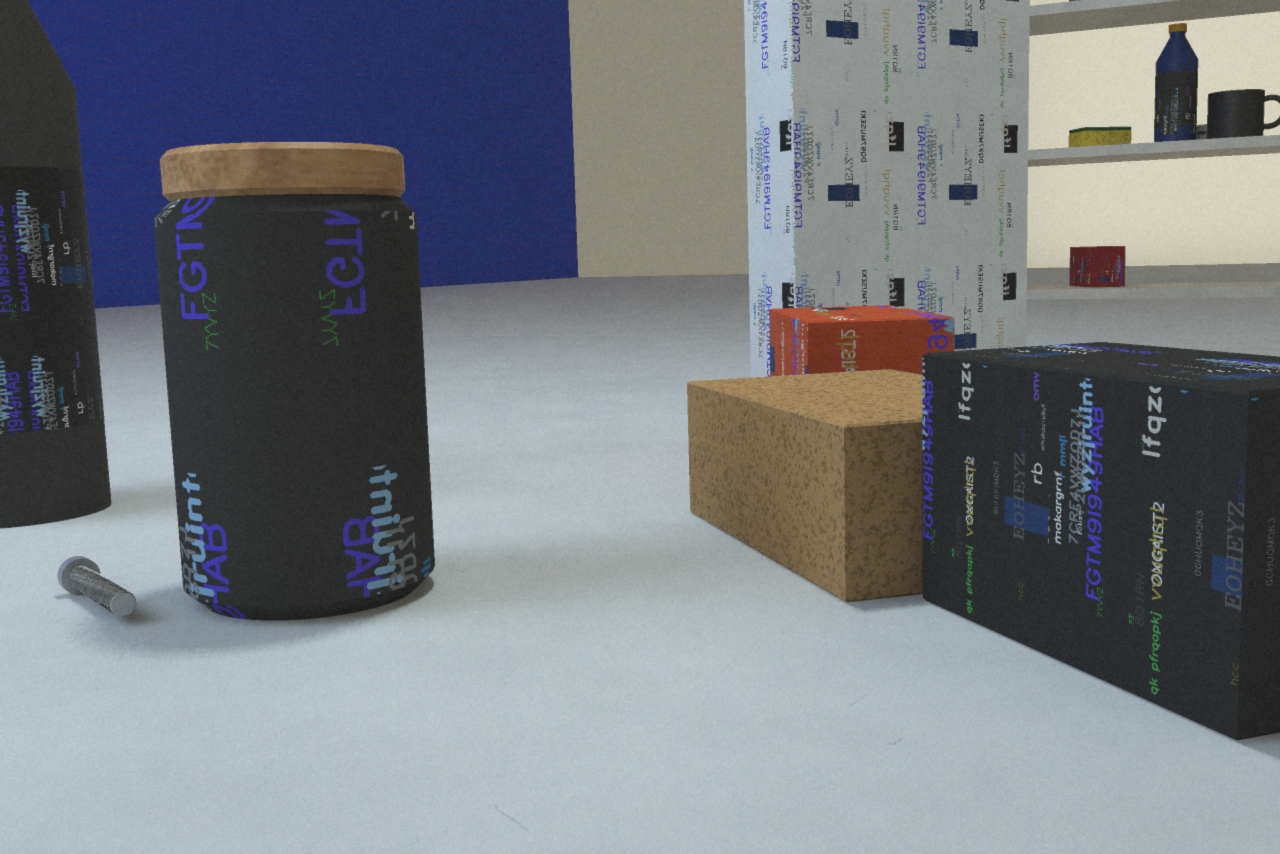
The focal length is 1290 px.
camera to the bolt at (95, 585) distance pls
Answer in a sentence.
The distance from the camera to the bolt at (95, 585) is 405 mm.
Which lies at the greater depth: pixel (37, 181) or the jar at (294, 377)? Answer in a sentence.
Looking at pixel (37, 181) and the jar at (294, 377), the one further back is pixel (37, 181).
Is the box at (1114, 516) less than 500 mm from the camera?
yes
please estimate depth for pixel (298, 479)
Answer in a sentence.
The range from the camera to pixel (298, 479) is 380 mm.
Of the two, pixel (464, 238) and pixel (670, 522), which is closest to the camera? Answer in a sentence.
Of pixel (464, 238) and pixel (670, 522), the lower depth value goes to pixel (670, 522).
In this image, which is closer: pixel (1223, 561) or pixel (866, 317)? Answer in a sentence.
From the camera's viewpoint, the closer of pixel (1223, 561) and pixel (866, 317) is pixel (1223, 561).
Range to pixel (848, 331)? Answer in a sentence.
The estimated depth of pixel (848, 331) from the camera is 574 mm.
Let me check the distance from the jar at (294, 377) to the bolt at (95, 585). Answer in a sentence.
From the jar at (294, 377) to the bolt at (95, 585) it is 100 mm.
